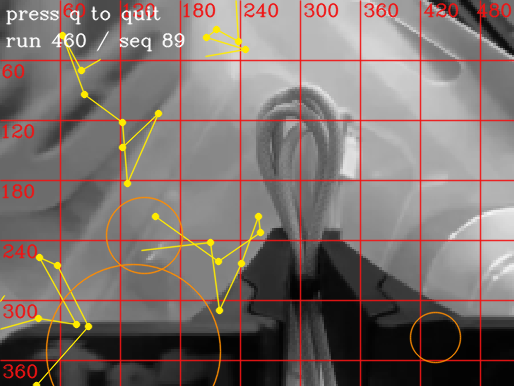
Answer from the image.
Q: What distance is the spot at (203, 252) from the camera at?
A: 7.1 inches.
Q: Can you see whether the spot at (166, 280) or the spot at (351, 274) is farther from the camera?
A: The spot at (166, 280).
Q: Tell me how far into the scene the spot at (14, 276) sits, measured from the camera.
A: 6.5 inches.
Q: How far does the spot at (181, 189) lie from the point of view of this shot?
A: 7.2 inches.
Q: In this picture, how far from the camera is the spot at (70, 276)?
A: 6.7 inches.
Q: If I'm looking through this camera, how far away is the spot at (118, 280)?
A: 6.8 inches.
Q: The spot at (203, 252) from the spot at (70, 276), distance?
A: 2.5 inches.
